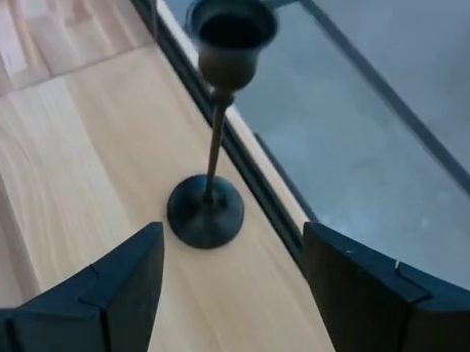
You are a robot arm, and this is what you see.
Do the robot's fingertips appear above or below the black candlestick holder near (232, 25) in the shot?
The robot's fingertips appear below the black candlestick holder near (232, 25) in the shot.
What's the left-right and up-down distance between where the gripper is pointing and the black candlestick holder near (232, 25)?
It needs 0.2 cm left and 6.8 cm up.
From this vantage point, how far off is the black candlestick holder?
The camera is 12.4 cm from the black candlestick holder.
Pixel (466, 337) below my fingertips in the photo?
Yes.
